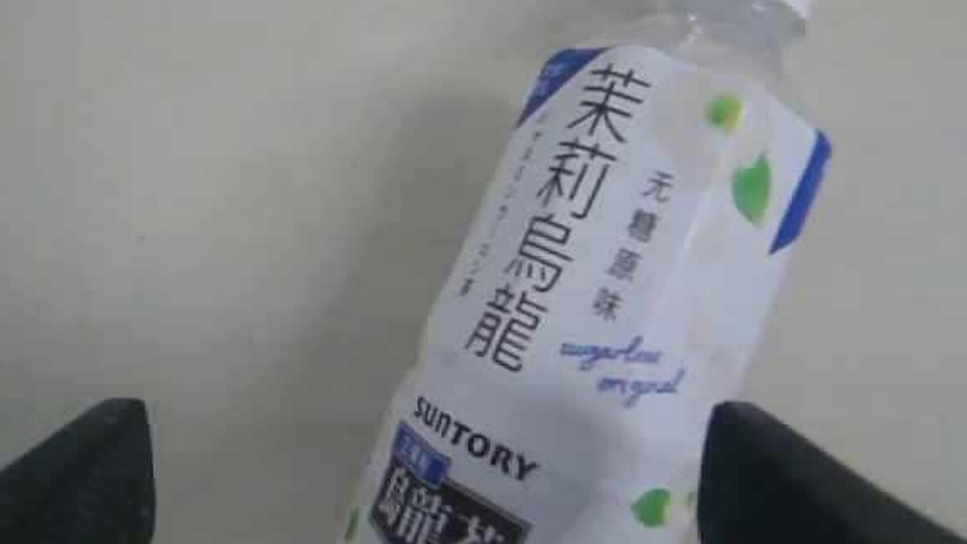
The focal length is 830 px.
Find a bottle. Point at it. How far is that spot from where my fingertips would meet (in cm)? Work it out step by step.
Where the fingertips would meet: at (421, 450), depth ≈ 12.0 cm
Bottle: at (523, 511), depth ≈ 14.5 cm
Ahead = object depth - fingertip depth = 14.5 - 12.0 = 2.5 cm
Right of the fingertips ≈ 1.8 cm
Down from the fingertips ≈ 1.7 cm
Total distance = sqrt(ahead^2 + right^2 + down^2) = sqrt(2.5^2 + 1.8^2 + 1.7^2) = 3.5 cm
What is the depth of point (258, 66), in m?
0.266
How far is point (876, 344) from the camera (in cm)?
19.7
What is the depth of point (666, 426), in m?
0.145
